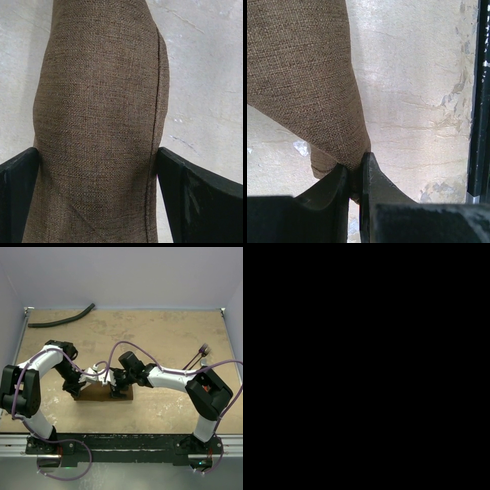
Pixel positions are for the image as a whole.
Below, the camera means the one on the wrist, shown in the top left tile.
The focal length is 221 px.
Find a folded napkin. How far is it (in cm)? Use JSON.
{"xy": [99, 101], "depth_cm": 12.1}
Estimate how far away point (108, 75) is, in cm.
12.3
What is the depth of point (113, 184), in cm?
12.1
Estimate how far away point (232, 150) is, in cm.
21.2
